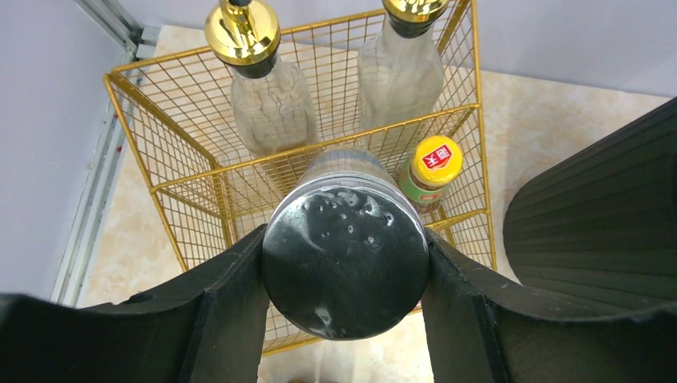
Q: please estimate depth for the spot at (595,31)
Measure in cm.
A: 39.2 centimeters
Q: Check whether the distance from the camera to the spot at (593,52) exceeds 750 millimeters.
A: No
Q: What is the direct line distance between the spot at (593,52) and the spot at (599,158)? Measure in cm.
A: 22.5 centimeters
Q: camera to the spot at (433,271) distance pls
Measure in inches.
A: 4.6 inches
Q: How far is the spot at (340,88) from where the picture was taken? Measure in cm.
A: 47.4 centimeters
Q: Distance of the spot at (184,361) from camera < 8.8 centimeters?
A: Yes
